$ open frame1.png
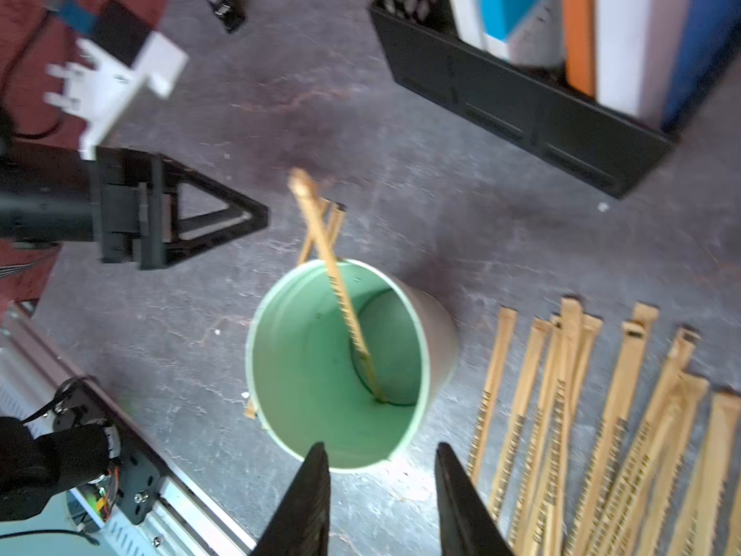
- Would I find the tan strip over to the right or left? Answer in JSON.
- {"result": "right"}
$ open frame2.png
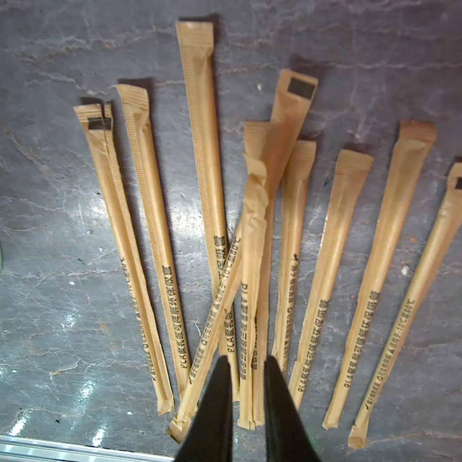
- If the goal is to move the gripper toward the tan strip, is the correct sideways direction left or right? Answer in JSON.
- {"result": "left"}
